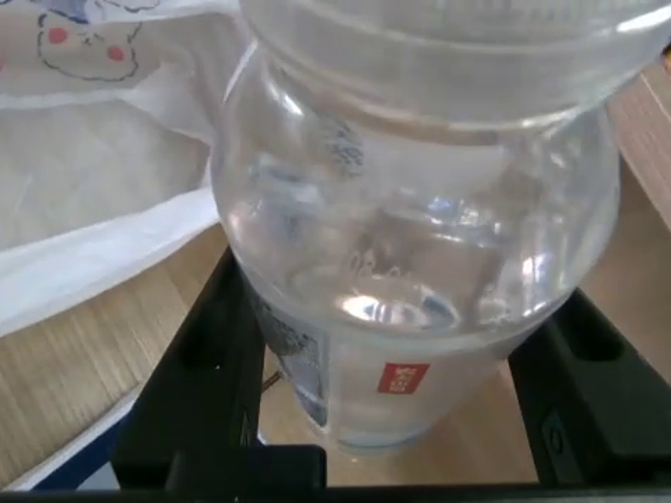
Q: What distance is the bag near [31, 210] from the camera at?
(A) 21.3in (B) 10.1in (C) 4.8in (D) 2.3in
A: B
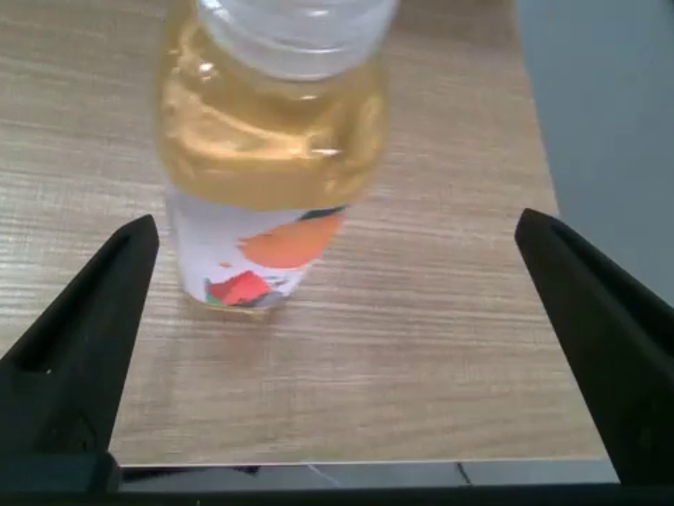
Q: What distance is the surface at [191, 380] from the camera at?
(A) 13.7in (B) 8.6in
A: B
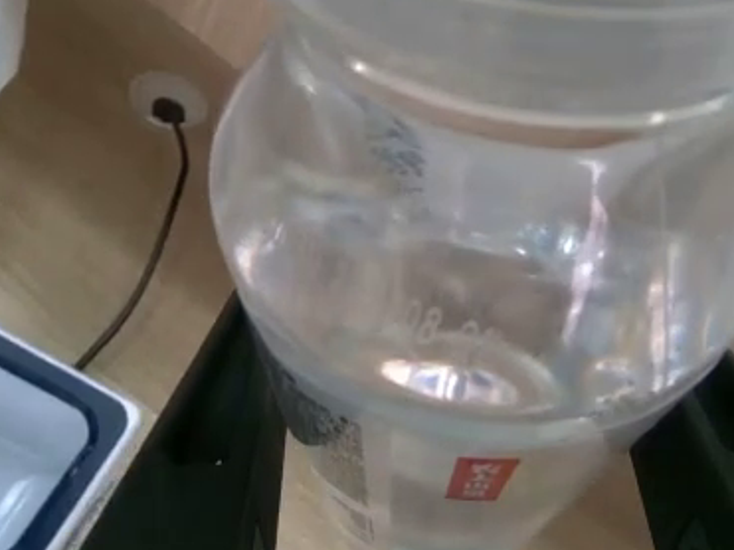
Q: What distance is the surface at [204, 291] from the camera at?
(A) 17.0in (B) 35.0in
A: A
